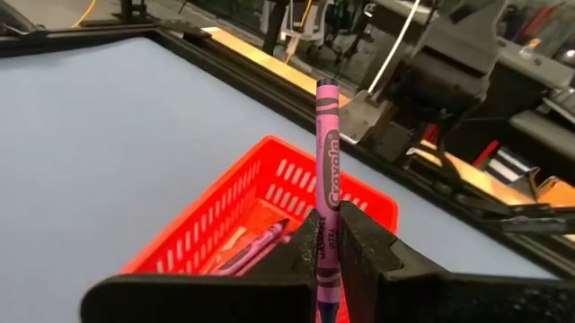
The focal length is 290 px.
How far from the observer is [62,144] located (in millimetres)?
227

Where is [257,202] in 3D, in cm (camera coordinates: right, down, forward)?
(-2.7, 3.2, 24.5)

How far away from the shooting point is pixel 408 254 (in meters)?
0.066

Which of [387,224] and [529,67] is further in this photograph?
[529,67]

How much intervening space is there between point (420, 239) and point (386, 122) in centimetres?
12.9

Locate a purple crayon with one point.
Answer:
(328,153)

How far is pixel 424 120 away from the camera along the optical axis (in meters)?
0.306

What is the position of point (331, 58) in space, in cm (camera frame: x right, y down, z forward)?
(45.7, -117.5, 322.6)

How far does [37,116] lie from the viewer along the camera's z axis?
240 millimetres

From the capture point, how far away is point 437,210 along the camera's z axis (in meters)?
0.322

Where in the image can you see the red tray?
(225, 223)

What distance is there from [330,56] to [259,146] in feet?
10.736

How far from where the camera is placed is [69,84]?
0.284 m

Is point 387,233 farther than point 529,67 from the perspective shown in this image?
No

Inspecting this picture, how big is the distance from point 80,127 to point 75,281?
143 mm

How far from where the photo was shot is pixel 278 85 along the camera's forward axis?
0.412 metres

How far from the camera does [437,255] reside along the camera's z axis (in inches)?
10.58

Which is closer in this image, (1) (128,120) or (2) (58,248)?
(2) (58,248)

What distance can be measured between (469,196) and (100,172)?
37.2cm
